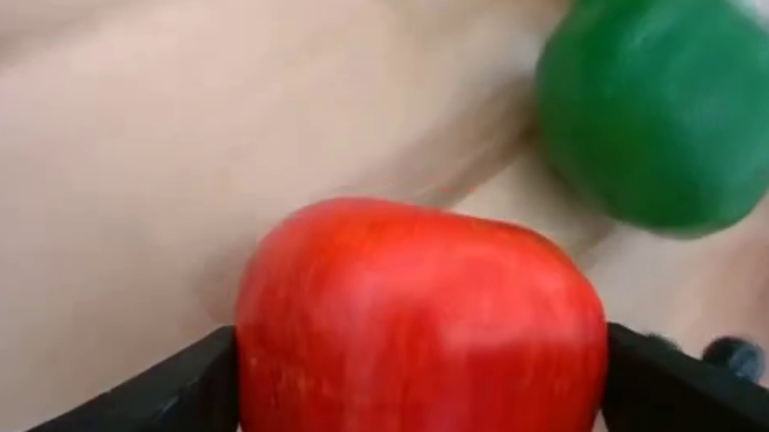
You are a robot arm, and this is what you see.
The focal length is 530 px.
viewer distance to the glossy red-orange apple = 7.9 cm
